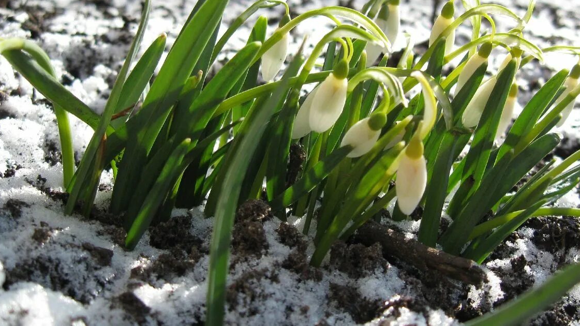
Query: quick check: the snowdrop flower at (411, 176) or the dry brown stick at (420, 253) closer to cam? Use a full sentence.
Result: Between the snowdrop flower at (411, 176) and the dry brown stick at (420, 253), the lens is nearest to the snowdrop flower.
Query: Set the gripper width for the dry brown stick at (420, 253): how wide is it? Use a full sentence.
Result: The breadth of the dry brown stick at (420, 253) is about 0.7 cm.
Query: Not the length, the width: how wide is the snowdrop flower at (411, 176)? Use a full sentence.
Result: The true width of the snowdrop flower at (411, 176) is 0.8 cm.
